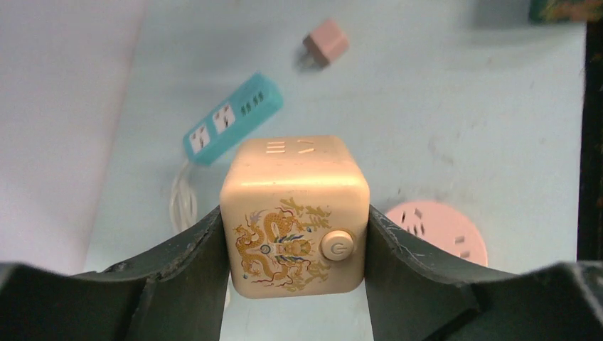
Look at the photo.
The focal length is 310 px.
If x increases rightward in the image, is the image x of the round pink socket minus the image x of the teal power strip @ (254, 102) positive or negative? positive
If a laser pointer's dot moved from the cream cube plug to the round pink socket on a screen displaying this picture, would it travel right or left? right
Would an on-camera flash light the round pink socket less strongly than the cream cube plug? yes
